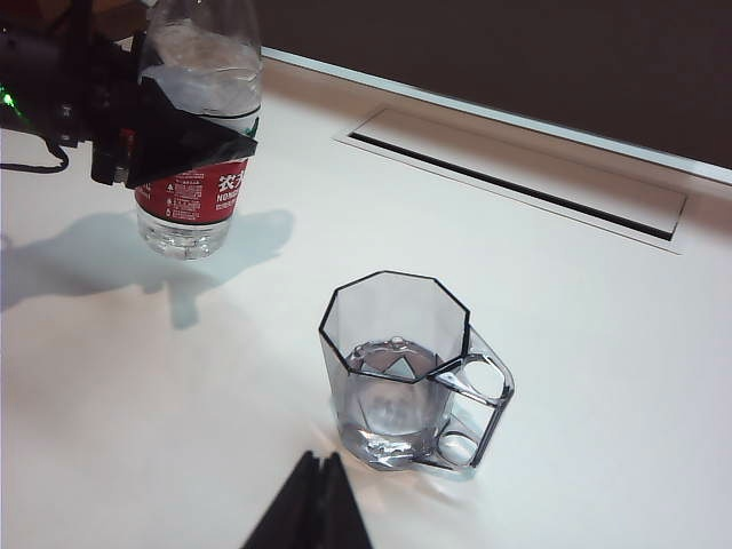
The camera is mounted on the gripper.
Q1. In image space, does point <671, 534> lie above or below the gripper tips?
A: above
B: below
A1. B

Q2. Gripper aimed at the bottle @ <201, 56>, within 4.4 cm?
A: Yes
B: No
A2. B

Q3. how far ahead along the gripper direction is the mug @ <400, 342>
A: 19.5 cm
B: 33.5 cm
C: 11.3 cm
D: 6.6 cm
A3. A

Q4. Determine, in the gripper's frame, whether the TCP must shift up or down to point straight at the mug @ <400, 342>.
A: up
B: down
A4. B

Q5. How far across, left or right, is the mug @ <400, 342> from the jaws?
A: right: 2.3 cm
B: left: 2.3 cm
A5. A

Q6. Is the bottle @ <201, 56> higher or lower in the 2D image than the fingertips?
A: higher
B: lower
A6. A

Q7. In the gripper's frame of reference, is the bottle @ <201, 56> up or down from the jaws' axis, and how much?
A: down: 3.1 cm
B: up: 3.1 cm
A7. B

